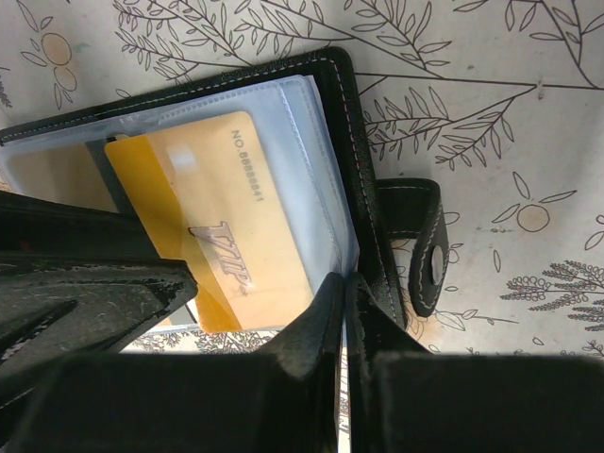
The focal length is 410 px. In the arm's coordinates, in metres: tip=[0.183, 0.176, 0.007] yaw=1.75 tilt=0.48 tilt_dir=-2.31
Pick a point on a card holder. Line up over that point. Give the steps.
Card holder: at (375, 200)
Spot straight below the gripper: (349, 273)
Gap right in the picture: about 0.010 m
Gap up in the picture: about 0.034 m
Picture right, in the arm's axes = (cos(yaw), sin(yaw)) = (cos(1.75), sin(1.75)) = (-0.178, 0.984)
Picture up, in the arm's axes = (-sin(yaw), cos(yaw)) = (-0.984, -0.178)
Move = gap right * picture right + gap up * picture up = 0.010 * (-0.178, 0.984) + 0.034 * (-0.984, -0.178) = (-0.035, 0.004) m
Goal = tip + move = (0.183, 0.176) + (-0.035, 0.004) = (0.148, 0.180) m
Length of the move = sqrt((-0.035)^2 + 0.004^2) = 0.035 m
Already lined up (within 0.02 m)? 0.035 >= 0.02, so no
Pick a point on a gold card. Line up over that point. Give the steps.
Gold card: at (227, 222)
Spot straight below the gripper: (349, 273)
Gap right in the picture: about -0.040 m
Gap up in the picture: about 0.021 m
Picture right, in the arm's axes = (cos(yaw), sin(yaw)) = (cos(1.75), sin(1.75)) = (-0.178, 0.984)
Picture up, in the arm's axes = (-sin(yaw), cos(yaw)) = (-0.984, -0.178)
Move = gap right * picture right + gap up * picture up = -0.040 * (-0.178, 0.984) + 0.021 * (-0.984, -0.178) = (-0.014, -0.043) m
Goal = tip + move = (0.183, 0.176) + (-0.014, -0.043) = (0.169, 0.133) m
Length of the move = sqrt((-0.014)^2 + (-0.043)^2) = 0.045 m
Already lined up (within 0.02 m)? 0.045 >= 0.02, so no
